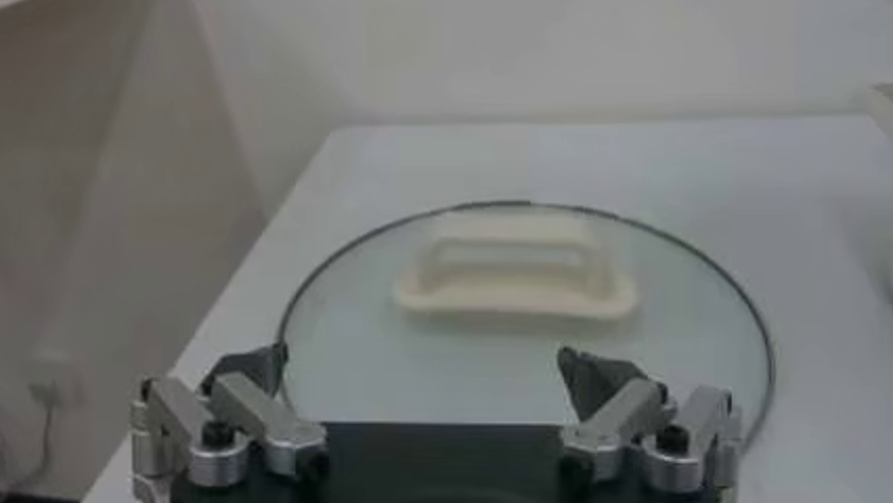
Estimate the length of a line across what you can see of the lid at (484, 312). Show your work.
Physical size ≈ 28.7 cm
Edge pixels: (288, 312), (757, 312)
Size in the image = 757 - 288 = 469 px
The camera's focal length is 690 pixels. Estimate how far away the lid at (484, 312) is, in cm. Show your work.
Distance = focal length × physical size / size in the image = 690 × 28.7 / 469 = 42.2 cm
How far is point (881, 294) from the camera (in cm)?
40.6
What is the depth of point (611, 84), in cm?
66.9
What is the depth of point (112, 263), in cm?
92.3
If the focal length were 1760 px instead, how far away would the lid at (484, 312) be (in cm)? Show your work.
Distance = focal length × physical size / size in the image = 1760 × 28.7 / 469 = 107.7 cm
